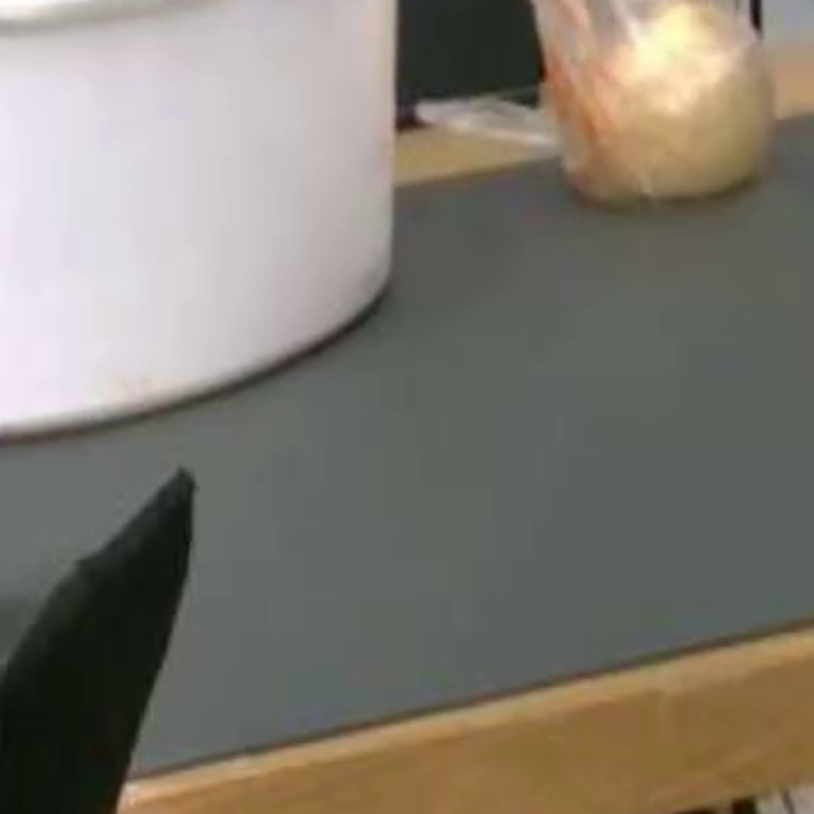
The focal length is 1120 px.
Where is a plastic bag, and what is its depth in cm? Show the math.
Position in the image: (656, 74)
Opposite edges: (545, 74), (748, 24)
Apparent size = √((748 − 545)² + (74 − 24)²) = 209 px
True size ≈ 8.4 cm
Distance = focal length × true size ÷ apparent size = 1120 × 8.4 ÷ 209 = 45.0 cm
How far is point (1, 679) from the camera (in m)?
0.090
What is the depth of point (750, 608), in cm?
21.3
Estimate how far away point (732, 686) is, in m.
0.203
